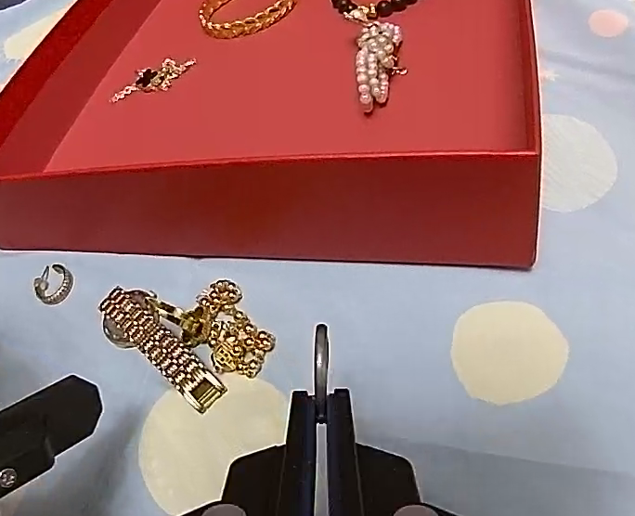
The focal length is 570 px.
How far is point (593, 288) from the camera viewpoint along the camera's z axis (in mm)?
163

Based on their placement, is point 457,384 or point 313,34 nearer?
point 457,384

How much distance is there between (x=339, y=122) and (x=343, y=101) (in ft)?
0.047

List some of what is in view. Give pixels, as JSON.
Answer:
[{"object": "thin ring", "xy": [321, 347]}]

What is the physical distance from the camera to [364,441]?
6.11 inches

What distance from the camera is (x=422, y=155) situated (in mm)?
140

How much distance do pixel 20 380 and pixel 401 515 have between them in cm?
17.5

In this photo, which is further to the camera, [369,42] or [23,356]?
[369,42]

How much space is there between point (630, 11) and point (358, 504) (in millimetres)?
265

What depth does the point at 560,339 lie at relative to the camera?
15.7cm

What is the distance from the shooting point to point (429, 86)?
230 millimetres

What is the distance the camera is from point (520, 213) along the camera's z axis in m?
0.149

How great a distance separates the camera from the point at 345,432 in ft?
0.344

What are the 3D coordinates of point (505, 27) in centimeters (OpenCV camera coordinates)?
(8.7, -10.7, 24.0)

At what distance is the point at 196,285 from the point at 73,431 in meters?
0.077

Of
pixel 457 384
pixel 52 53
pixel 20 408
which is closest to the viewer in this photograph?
pixel 20 408

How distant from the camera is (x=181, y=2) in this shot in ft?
1.130

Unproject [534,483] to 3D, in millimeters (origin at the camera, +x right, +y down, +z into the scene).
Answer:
(57, 59, 135)
